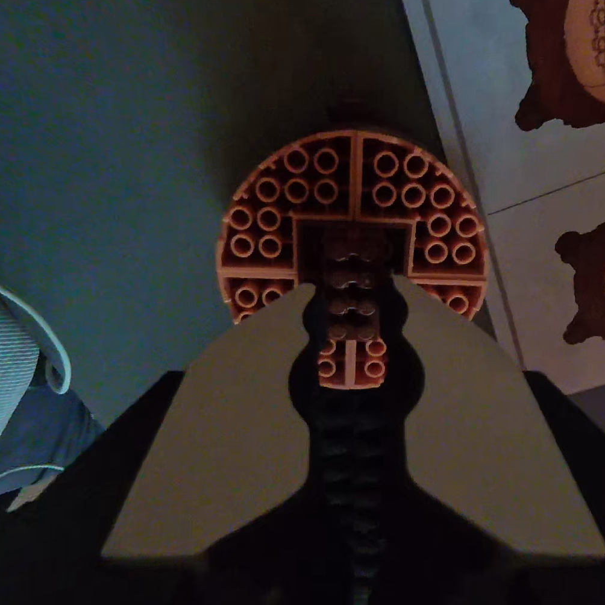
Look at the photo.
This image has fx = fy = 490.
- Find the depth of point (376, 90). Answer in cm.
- 17.4 centimetres.
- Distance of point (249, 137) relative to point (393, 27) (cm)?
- Around 6.3 centimetres.
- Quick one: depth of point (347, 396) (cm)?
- Close to 20.5 centimetres.
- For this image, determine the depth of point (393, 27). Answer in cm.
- Around 16.6 centimetres.
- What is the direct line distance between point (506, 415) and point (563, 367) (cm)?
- Looks like 15.5 centimetres.
